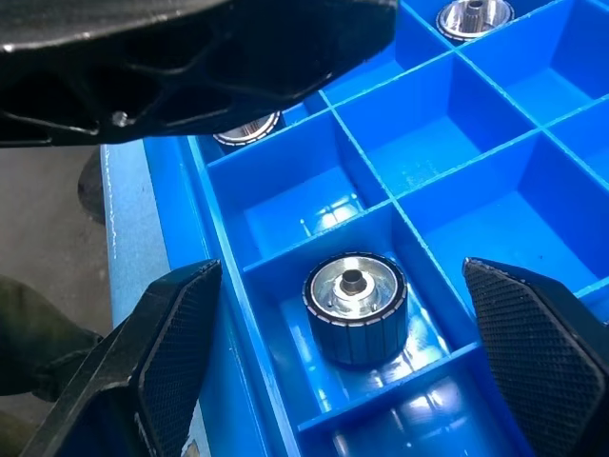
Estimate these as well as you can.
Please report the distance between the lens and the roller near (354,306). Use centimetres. Depth: 10.4 centimetres.
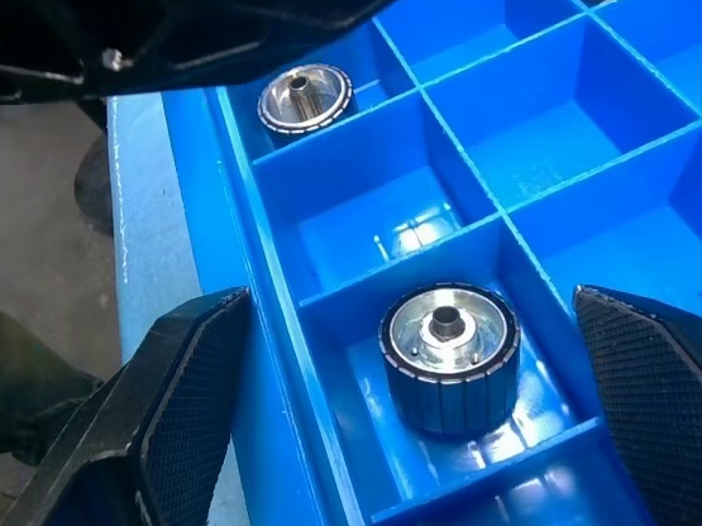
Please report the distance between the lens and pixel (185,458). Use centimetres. Depth: 6.9 centimetres.
